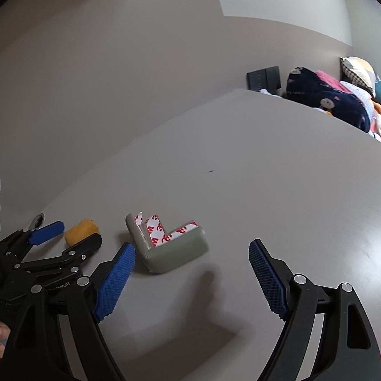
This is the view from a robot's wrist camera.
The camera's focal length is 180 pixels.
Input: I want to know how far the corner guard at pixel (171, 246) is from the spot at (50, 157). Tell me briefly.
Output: approx 0.292 m
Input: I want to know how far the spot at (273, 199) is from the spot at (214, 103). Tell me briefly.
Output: approx 0.295 m
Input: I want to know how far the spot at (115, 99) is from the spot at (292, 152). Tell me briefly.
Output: approx 0.306 m
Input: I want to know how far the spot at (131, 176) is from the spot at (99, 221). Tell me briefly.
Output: approx 0.085 m
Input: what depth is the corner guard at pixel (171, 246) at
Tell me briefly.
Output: Around 0.133 m.
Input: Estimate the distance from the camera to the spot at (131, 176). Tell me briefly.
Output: The camera is 0.265 m from the spot at (131, 176).
